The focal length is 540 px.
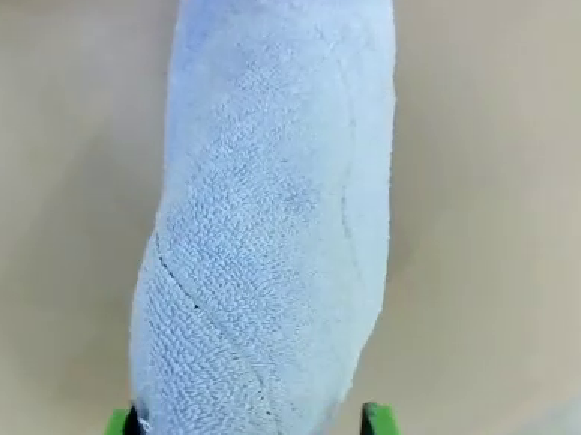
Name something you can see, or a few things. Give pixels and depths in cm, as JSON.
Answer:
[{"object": "periwinkle-blue cone-folded terry towel", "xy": [272, 200], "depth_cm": 12.8}]

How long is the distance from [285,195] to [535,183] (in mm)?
184

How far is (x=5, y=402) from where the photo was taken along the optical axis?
0.268 m

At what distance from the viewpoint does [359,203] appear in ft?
0.472

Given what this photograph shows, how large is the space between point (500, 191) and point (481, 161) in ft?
0.062

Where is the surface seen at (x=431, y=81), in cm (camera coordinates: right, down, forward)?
(6.7, -6.5, 24.9)

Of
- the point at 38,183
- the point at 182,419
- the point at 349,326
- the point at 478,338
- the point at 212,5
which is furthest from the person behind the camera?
the point at 478,338

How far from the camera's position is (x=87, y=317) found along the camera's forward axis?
0.260 meters

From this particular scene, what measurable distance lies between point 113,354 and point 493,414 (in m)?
0.217

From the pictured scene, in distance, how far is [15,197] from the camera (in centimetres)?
24.5

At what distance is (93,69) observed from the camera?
0.775 ft

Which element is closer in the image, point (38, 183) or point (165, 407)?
point (165, 407)

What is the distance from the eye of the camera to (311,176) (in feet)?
0.443

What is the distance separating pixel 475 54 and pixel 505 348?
15.7 cm

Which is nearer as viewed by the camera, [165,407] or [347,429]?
[165,407]

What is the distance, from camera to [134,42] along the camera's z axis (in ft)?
0.772

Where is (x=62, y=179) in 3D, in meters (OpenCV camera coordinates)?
(-0.109, -0.020, 0.245)

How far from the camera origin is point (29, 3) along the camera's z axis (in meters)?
0.227
